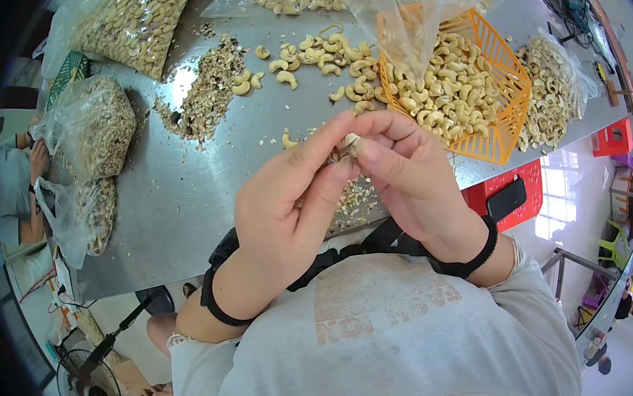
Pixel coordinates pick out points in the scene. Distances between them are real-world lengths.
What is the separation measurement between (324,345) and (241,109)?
294mm

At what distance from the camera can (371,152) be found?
0.122 m

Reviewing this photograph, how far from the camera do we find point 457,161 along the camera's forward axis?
287 millimetres

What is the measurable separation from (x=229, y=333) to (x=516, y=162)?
48.6 centimetres

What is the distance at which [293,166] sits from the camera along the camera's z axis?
0.400ft

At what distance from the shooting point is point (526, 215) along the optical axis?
512 millimetres

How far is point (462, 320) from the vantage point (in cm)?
12.5

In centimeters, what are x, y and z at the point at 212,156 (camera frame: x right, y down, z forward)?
(-14.8, -5.8, 30.1)

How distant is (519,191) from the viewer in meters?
0.489

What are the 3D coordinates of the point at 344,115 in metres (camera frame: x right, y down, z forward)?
(0.015, -0.046, 0.123)

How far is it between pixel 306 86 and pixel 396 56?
131mm

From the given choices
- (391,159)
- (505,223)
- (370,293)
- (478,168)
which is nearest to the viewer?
(391,159)

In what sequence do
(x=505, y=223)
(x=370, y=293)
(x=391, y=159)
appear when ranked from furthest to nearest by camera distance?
(x=505, y=223) > (x=370, y=293) > (x=391, y=159)

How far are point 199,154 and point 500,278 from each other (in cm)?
42.0

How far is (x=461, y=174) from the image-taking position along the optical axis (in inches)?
11.41

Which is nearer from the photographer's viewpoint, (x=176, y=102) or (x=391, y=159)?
(x=391, y=159)

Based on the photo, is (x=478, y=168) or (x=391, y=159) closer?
(x=391, y=159)

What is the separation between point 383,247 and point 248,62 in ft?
1.048

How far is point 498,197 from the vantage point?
49.1 centimetres

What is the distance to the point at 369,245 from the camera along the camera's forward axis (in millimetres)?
295

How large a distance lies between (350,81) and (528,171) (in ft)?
2.143

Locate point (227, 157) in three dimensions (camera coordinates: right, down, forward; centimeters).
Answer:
(-12.4, -5.6, 30.1)

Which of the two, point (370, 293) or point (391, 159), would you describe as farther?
point (370, 293)
